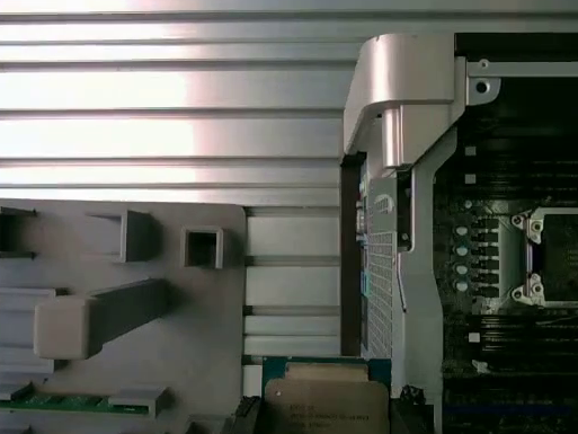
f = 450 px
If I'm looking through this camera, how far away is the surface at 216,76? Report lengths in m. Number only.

0.367

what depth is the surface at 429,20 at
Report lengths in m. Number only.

0.365

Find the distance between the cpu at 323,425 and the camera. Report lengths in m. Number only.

0.150

